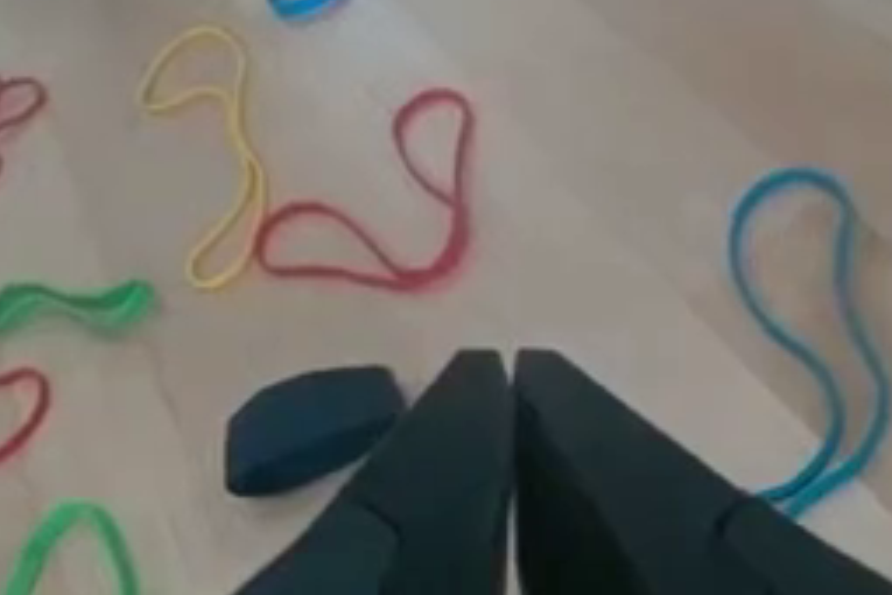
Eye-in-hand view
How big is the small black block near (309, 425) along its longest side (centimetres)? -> ~5.1 cm.
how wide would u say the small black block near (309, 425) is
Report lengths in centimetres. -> ~2.6 cm.
